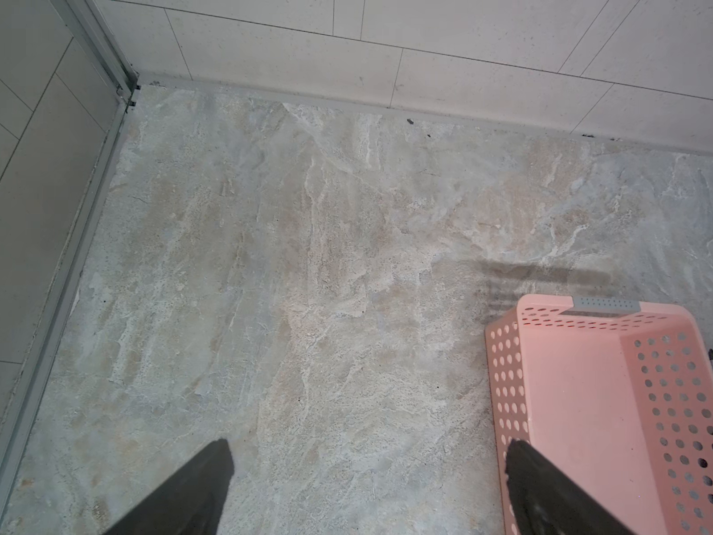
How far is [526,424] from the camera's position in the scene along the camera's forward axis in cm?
26.5

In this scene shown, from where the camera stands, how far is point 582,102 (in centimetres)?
45.8

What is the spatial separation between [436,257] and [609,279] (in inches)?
10.10

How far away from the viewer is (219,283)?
345 millimetres

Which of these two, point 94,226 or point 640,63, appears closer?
point 94,226

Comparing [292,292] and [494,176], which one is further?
[494,176]

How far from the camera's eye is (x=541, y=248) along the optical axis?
0.405 m

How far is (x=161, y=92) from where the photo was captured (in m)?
0.426

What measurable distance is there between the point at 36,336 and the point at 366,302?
1.129 feet

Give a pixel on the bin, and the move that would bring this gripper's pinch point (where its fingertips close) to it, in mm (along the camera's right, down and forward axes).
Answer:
(575,393), offset (258, 88, 247)

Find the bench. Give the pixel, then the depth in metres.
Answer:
[325, 277], 0.359 metres

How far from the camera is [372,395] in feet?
1.052

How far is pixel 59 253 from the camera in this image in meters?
0.371

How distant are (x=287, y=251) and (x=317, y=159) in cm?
13.2

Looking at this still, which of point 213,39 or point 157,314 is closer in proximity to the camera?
point 157,314

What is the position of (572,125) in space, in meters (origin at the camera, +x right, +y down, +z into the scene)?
(0.368, -0.225, 0.491)

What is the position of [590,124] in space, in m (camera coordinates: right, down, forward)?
(0.399, -0.227, 0.491)

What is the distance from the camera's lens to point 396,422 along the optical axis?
0.314m

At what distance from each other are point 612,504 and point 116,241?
2.011 feet
